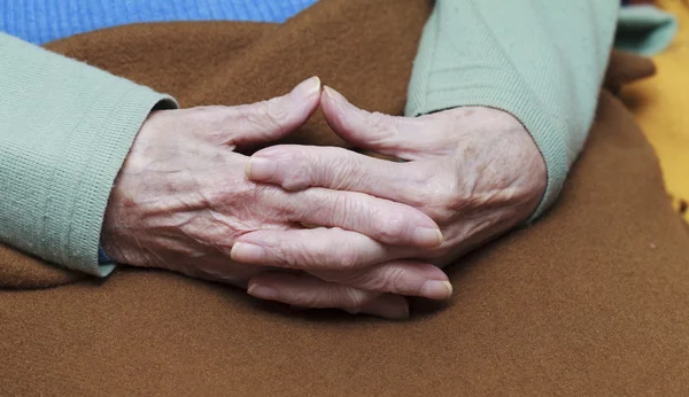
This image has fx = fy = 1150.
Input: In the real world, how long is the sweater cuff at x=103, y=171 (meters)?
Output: 0.098
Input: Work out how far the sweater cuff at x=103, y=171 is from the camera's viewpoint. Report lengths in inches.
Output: 22.9
